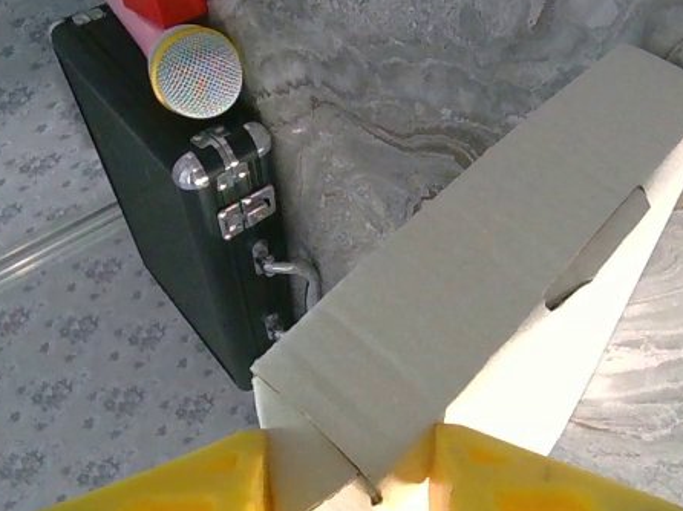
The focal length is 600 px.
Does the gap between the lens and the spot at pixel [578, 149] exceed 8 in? No
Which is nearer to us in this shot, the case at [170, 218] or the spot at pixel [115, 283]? case at [170, 218]
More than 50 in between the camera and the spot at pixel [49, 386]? No
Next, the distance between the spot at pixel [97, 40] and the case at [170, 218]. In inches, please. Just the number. 5.3
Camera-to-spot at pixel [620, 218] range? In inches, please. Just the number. 4.8
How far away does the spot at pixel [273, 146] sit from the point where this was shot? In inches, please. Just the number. 14.9
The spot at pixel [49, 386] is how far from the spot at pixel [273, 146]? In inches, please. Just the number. 21.3
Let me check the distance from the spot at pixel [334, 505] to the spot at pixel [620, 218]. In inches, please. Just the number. 3.2
